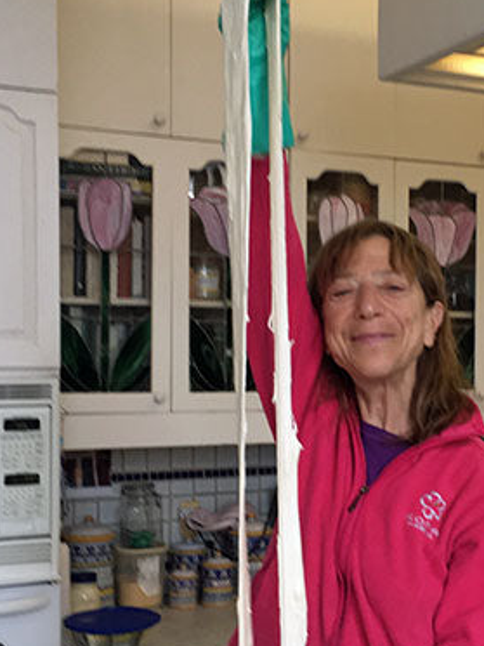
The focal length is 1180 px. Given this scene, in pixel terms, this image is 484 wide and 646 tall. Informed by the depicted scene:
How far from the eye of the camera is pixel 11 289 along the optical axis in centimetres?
256

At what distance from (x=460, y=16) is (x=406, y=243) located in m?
0.30

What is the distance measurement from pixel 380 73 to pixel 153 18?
149 cm

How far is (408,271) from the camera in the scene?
152cm

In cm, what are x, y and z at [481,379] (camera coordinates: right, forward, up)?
(69, 339, -16)

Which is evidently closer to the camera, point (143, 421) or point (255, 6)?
point (255, 6)

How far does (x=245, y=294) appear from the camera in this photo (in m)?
1.19

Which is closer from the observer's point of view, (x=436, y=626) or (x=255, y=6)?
(x=255, y=6)

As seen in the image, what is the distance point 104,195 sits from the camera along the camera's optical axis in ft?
9.87

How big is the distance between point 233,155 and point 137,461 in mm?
2306

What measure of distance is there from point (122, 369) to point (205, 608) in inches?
29.2

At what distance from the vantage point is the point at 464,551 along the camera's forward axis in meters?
1.40

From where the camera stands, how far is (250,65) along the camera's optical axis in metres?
1.19

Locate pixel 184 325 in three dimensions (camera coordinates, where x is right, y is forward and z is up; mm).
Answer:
(-145, 3062, -8)

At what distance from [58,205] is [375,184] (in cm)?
103

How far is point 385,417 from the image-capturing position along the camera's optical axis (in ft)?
5.16

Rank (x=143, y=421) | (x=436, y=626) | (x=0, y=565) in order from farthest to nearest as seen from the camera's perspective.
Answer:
(x=143, y=421) > (x=0, y=565) > (x=436, y=626)

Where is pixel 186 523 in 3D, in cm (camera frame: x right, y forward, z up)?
(-16, 335, -57)

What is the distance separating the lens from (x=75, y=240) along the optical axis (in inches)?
117

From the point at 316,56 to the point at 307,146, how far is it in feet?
0.81

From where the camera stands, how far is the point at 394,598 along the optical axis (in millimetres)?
1398

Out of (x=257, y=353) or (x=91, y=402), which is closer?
(x=257, y=353)

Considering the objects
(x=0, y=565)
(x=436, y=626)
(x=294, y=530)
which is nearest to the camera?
(x=294, y=530)
